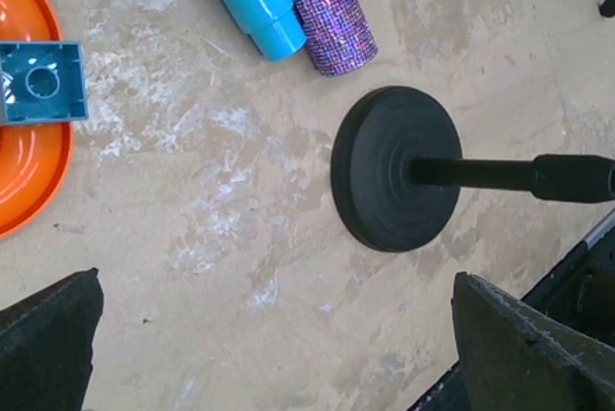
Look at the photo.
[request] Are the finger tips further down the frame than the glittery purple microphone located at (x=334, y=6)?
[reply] yes
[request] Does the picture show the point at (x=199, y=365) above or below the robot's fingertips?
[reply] below
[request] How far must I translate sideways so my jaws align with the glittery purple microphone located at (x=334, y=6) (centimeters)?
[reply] 2.3 right
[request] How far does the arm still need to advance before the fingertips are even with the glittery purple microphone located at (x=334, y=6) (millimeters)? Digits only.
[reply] 205
